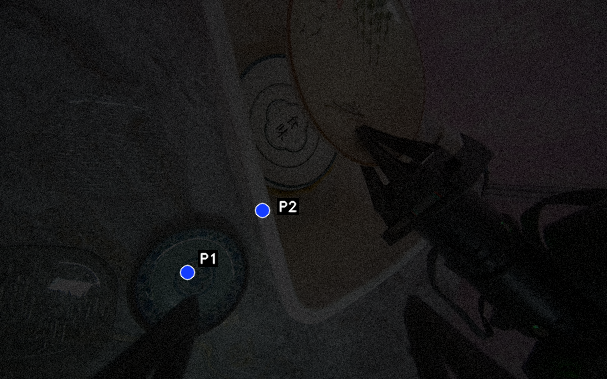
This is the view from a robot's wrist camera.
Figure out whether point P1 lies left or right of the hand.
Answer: My answer: left.
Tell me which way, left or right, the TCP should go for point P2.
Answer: Should be left.
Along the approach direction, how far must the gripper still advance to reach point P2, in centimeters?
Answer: Roughly 8 centimeters ahead of the tips.
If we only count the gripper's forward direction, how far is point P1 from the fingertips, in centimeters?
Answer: 16 centimeters along the approach axis.
